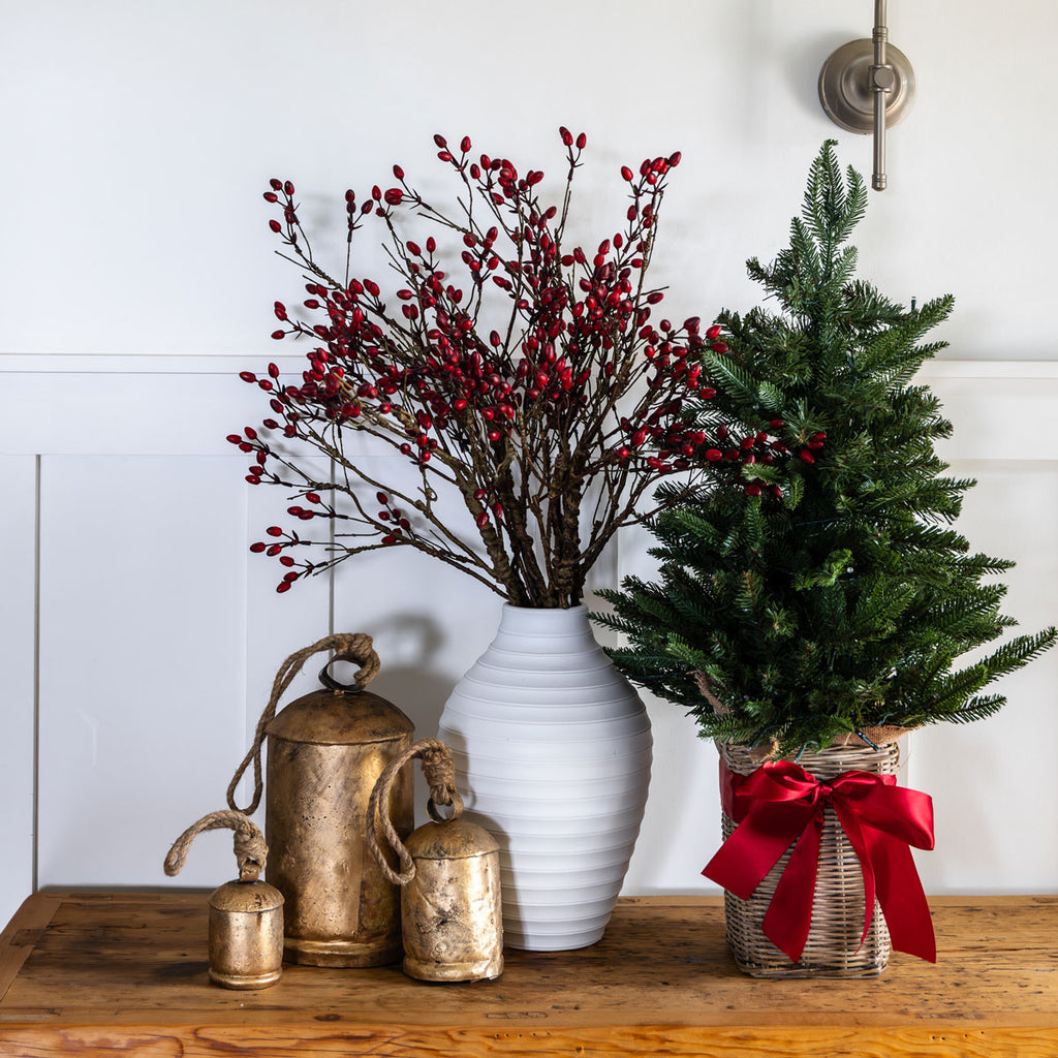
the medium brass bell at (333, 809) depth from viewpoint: 1.4 metres.
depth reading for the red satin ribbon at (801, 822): 1.4 metres.
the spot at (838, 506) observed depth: 1.3 metres.
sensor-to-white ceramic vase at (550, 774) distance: 1.4 metres.
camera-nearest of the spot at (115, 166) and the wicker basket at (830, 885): The wicker basket at (830, 885).
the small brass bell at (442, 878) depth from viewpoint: 1.4 metres.
